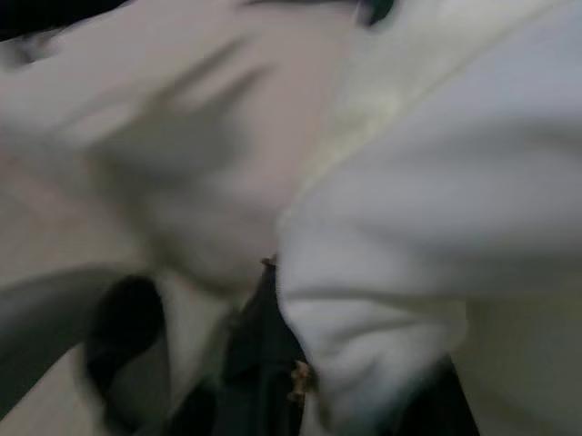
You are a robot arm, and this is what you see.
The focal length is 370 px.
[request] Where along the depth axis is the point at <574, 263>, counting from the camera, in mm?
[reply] The camera sees the point at <574, 263> at a depth of 63mm.
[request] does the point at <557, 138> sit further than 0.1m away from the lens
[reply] no
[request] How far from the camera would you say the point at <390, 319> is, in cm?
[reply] The point at <390, 319> sits 6.1cm from the camera.
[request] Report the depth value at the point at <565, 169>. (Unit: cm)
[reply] The camera sees the point at <565, 169> at a depth of 5.7cm.
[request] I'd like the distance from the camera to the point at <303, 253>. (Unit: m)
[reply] The point at <303, 253> lies at roughly 0.065m from the camera.
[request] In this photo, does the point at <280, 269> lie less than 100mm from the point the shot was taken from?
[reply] yes
